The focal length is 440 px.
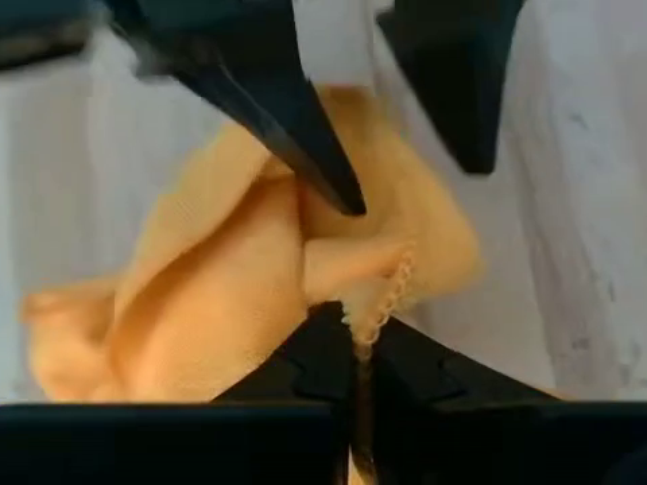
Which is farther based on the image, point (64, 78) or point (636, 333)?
point (64, 78)

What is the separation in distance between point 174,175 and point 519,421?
0.209 metres

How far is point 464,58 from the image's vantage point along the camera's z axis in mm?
141

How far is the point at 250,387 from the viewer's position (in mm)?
61

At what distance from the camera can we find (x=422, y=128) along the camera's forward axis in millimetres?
205

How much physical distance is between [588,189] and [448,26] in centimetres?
9.8

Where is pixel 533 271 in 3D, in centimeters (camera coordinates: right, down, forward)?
(8.6, 1.2, 18.7)

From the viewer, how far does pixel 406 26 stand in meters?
0.146

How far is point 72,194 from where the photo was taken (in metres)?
0.226

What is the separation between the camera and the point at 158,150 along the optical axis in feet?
0.733

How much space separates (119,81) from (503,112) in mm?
201

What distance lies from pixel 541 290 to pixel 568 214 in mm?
34

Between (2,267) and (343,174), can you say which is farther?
(2,267)

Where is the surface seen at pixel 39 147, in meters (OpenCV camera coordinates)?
(-0.162, -0.054, 0.236)

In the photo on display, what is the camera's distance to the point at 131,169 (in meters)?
0.224

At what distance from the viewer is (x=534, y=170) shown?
0.195m

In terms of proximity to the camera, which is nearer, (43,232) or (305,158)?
(305,158)
